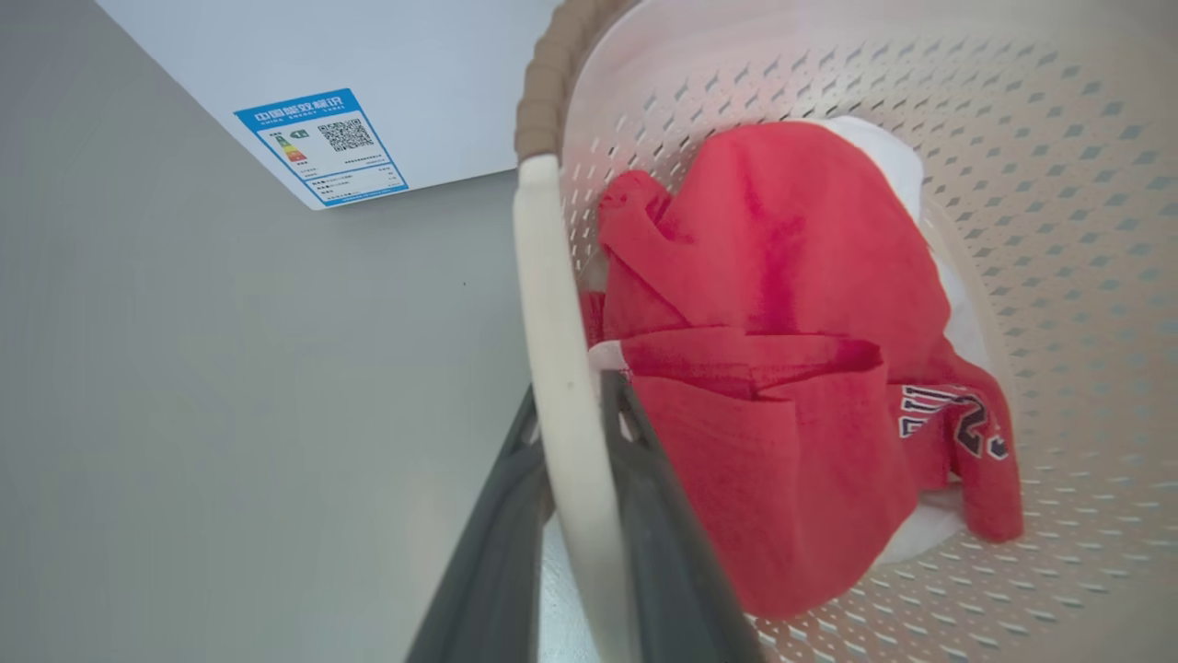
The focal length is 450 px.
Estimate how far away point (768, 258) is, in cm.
18.0
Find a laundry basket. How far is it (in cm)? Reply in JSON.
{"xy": [1024, 88], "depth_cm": 19.5}
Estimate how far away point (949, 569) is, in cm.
19.9
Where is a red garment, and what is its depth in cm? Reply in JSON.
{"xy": [775, 311], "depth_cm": 17.6}
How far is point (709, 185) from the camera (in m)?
0.17
